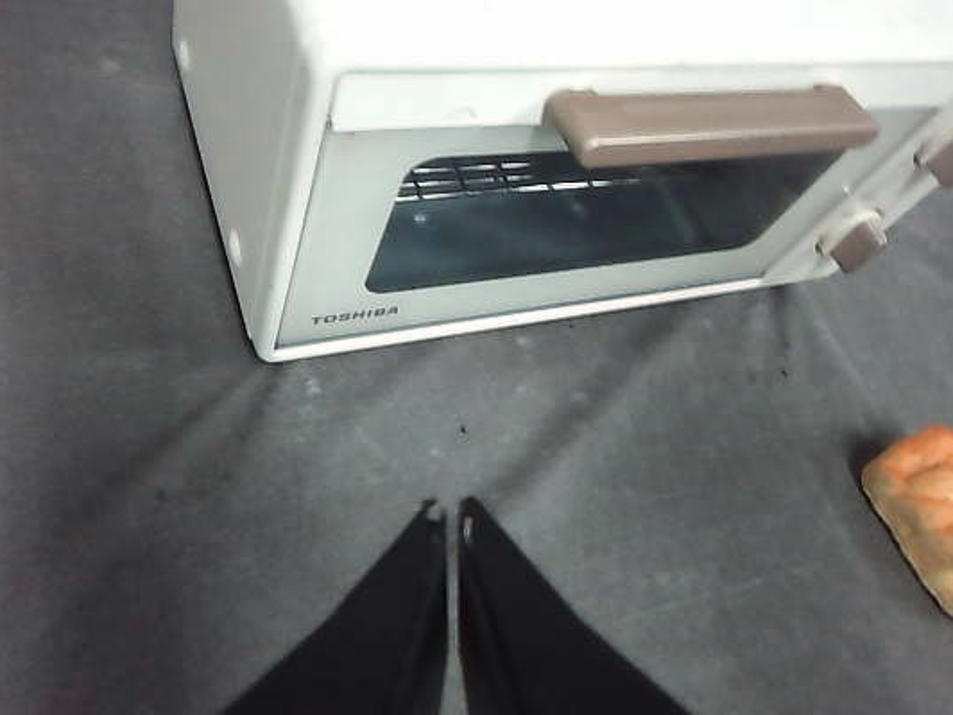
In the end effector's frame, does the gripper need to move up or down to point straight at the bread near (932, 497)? Down.
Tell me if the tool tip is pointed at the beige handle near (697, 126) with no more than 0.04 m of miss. No.
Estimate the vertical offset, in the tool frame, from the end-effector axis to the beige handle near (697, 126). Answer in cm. Up by 3.9 cm.
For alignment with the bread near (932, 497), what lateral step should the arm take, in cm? Right by 24.9 cm.
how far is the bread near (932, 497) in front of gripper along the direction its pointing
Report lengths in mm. 253 mm.
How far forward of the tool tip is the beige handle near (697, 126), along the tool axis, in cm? 17.0 cm.
